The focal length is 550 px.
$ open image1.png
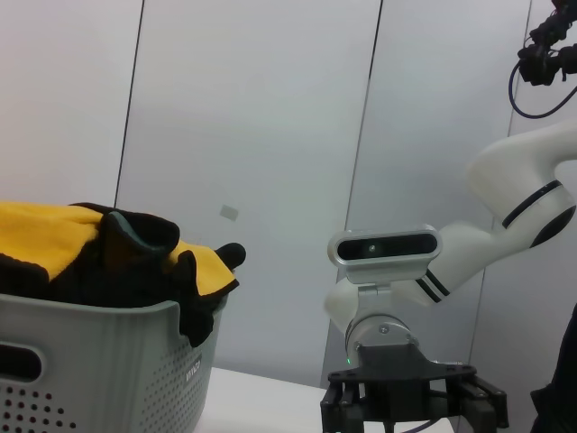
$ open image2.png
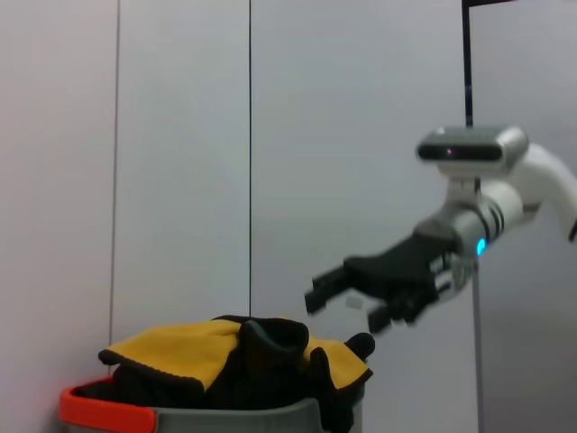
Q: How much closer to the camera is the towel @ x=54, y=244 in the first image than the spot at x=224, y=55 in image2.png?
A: 0.488 m
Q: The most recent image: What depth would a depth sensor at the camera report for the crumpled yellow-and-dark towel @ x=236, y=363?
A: 0.573 m
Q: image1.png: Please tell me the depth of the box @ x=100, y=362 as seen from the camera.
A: 0.413 m
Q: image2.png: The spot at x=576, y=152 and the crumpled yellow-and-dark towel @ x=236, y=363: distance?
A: 0.765 m
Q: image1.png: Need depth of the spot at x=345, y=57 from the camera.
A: 0.893 m
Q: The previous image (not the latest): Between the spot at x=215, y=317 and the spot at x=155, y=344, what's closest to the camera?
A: the spot at x=155, y=344
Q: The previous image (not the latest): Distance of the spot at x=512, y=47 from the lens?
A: 0.891 m
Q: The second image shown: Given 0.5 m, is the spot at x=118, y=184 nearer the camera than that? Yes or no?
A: no
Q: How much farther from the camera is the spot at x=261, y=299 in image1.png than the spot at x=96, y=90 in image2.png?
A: 0.261 m
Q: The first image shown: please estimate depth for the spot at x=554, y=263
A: 0.929 m
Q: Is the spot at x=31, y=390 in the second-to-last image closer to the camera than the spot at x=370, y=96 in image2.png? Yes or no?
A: yes
